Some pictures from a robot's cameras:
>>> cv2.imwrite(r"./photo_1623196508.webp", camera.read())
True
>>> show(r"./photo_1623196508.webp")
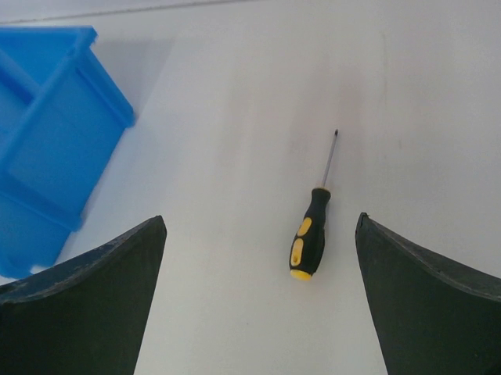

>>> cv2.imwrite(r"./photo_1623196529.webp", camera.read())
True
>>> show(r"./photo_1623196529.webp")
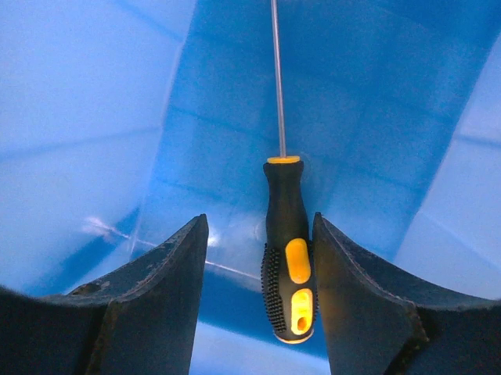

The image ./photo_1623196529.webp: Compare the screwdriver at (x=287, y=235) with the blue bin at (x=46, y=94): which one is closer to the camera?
The blue bin
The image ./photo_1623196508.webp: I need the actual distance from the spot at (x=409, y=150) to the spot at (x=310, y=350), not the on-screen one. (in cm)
20.4 cm
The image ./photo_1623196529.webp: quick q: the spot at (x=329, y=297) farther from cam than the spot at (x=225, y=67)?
No
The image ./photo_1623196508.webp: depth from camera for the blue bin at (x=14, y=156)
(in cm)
28.3 cm
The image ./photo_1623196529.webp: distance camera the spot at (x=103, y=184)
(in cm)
11.9 cm
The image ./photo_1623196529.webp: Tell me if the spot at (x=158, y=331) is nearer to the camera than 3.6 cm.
No
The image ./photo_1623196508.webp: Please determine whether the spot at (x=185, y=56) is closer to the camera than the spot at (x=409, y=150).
No
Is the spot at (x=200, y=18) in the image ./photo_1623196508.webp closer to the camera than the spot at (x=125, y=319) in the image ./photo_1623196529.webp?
No
